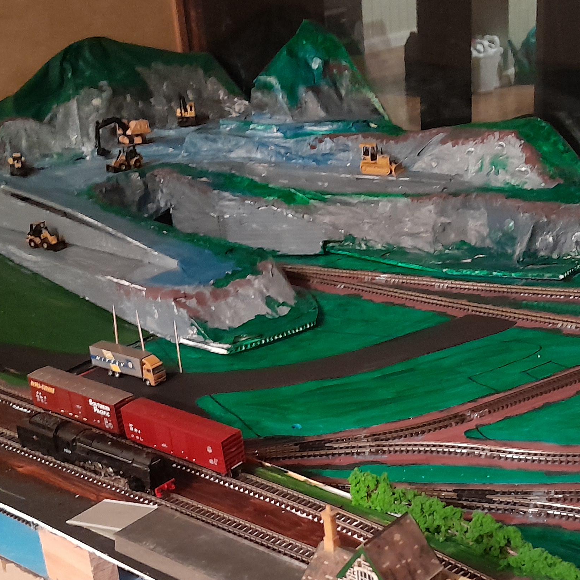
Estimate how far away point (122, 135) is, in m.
1.44
